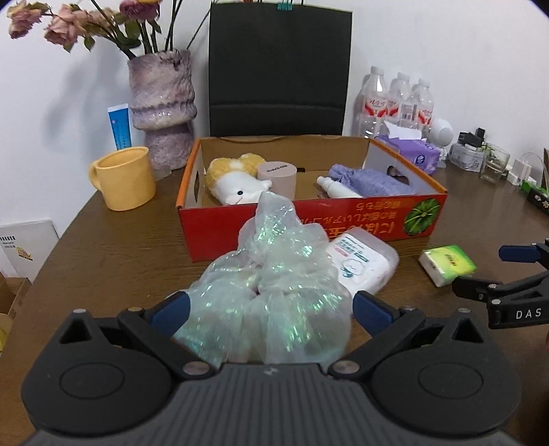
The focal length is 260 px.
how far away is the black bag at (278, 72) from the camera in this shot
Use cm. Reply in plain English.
Close to 38.5 cm.

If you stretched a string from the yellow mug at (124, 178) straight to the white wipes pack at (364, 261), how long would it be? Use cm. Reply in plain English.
Somewhere around 33.8 cm.

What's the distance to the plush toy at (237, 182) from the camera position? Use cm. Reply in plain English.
Maybe 32.0 cm.

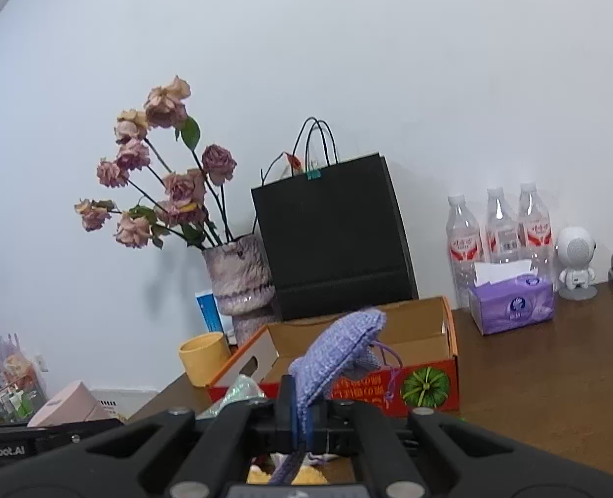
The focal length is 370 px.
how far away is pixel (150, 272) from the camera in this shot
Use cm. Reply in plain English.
Close to 95.8 cm.

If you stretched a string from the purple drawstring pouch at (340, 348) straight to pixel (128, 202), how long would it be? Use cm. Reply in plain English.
Somewhere around 97.3 cm.

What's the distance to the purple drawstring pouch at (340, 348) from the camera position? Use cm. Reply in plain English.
Maybe 11.3 cm.

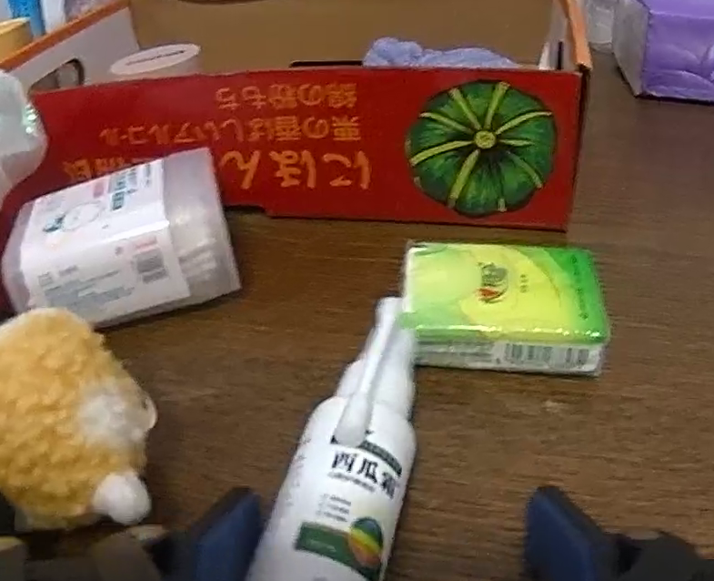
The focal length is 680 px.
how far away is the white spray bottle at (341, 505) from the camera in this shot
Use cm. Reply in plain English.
Close to 13.9 cm.

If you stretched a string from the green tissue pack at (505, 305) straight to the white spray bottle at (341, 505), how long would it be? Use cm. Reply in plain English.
Somewhere around 9.1 cm.

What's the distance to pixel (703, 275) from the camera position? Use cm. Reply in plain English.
Maybe 24.6 cm.

